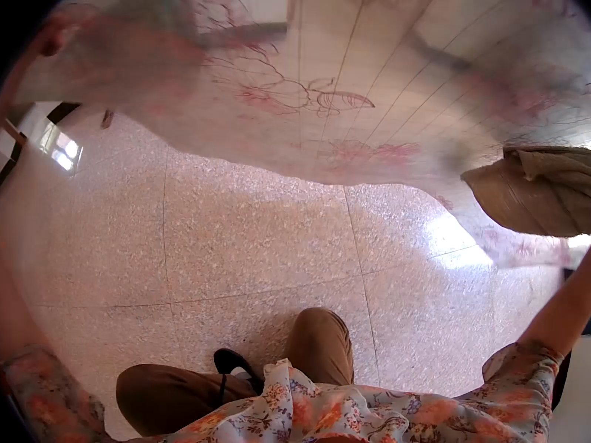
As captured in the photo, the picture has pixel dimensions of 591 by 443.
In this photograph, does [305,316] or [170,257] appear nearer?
[305,316]

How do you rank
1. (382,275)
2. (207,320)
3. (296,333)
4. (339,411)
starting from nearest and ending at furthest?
(339,411) < (296,333) < (207,320) < (382,275)

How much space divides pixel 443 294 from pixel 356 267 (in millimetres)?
359

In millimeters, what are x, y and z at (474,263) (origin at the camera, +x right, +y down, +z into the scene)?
(715, 157, 690)

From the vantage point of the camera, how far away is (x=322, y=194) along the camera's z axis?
2.314 ft

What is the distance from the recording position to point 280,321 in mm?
602

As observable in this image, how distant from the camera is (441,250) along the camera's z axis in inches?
27.28

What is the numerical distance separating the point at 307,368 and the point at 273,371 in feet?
0.951

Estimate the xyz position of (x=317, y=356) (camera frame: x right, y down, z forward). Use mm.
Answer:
(42, 300, 438)

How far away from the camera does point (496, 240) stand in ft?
1.522

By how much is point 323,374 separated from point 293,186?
536mm

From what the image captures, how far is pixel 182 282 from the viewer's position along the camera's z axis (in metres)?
0.610

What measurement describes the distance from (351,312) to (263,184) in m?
0.477

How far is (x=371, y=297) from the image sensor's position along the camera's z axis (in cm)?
63.4

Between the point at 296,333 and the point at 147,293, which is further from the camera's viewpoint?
the point at 147,293

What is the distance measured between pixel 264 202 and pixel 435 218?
0.608m

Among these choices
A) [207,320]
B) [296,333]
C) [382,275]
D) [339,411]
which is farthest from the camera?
[382,275]

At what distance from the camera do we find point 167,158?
0.714m

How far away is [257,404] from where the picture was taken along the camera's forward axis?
0.527 ft

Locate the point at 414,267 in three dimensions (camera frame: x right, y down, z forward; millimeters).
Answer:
(393, 150, 669)

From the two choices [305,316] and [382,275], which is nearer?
[305,316]

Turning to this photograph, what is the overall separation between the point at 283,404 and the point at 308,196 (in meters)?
0.601

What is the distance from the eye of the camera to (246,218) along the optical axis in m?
0.671
